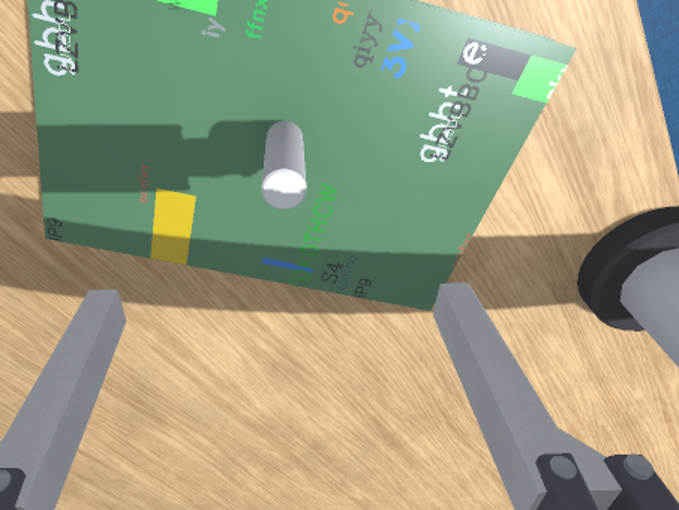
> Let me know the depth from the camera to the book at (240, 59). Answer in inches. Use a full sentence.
The book at (240, 59) lies at roughly 8 inches from the camera.
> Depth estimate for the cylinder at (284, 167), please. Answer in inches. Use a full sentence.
Seen from the camera, the cylinder at (284, 167) lies at a depth of 7 inches.
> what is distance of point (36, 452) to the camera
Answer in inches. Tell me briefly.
Point (36, 452) has a depth from the camera of 4 inches.
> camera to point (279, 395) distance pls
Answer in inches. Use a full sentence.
Relative to the camera, point (279, 395) sits at a depth of 15 inches.
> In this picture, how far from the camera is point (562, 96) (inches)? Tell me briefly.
The image puts point (562, 96) at a depth of 10 inches.
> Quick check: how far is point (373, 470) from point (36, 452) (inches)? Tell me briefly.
Going straight from point (373, 470) to point (36, 452) covers 16 inches.
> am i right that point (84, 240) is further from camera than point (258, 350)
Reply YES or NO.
NO.
